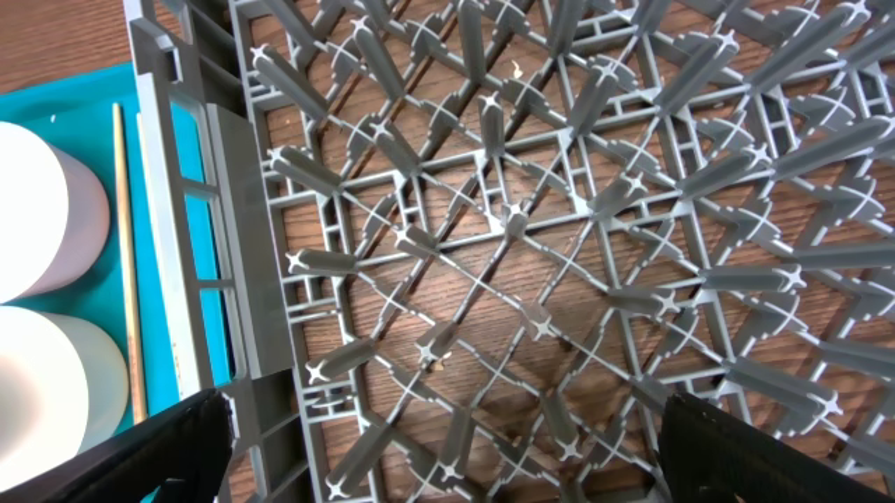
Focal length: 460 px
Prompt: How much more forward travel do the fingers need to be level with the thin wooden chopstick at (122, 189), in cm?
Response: roughly 23.9 cm

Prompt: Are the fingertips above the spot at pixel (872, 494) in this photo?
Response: yes

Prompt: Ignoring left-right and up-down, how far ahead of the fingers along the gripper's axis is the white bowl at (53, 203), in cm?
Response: roughly 19.4 cm

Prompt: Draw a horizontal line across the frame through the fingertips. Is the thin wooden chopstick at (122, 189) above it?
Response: yes

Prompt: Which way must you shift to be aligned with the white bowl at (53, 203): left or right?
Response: left

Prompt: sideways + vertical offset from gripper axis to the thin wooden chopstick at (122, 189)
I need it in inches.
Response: left 9.2 in and down 0.9 in

